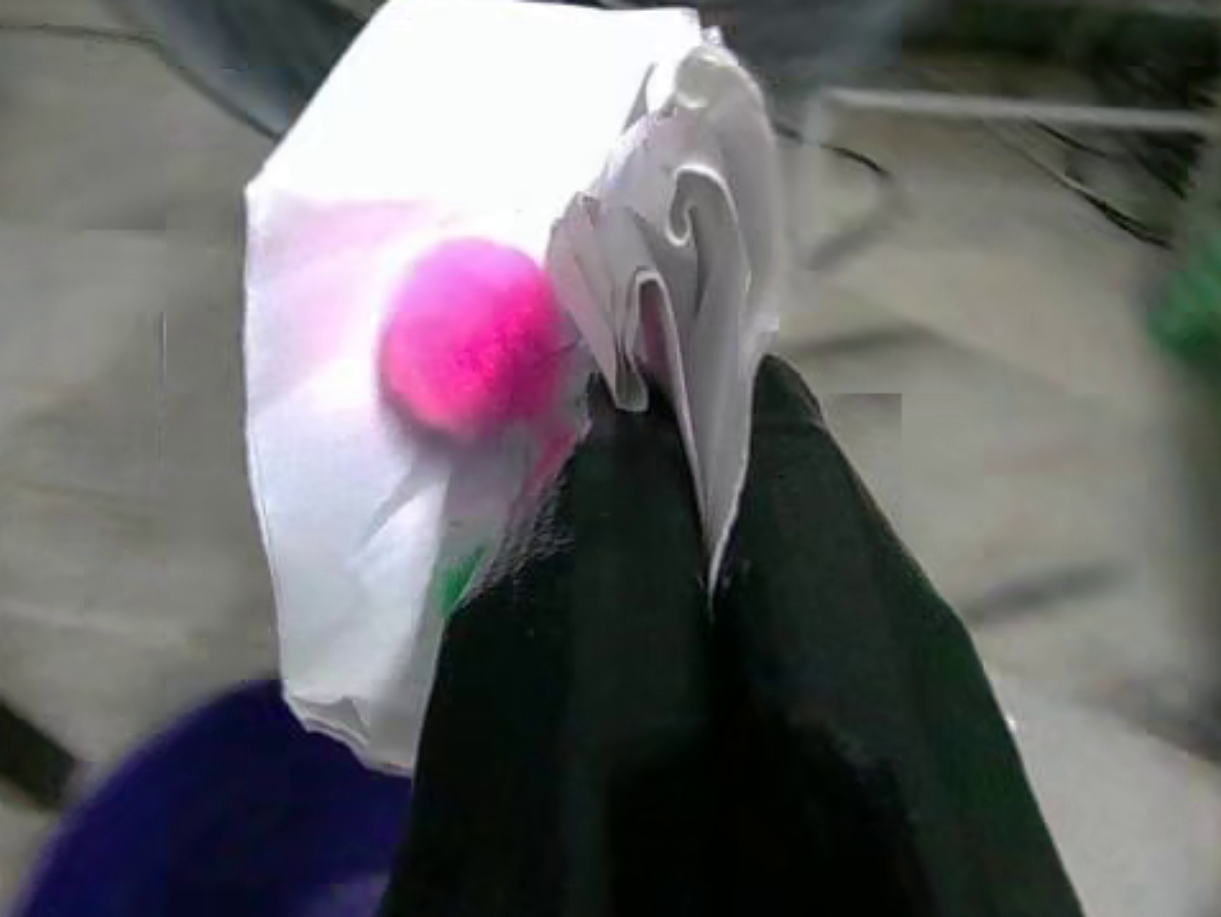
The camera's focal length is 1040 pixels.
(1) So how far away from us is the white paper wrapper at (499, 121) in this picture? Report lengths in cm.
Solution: Approx. 12.1 cm
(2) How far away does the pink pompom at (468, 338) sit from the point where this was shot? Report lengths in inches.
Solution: Approx. 4.2 in
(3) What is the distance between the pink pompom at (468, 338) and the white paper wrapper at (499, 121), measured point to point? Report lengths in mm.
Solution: Approx. 29 mm
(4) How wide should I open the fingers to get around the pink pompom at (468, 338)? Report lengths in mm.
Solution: Approx. 18 mm
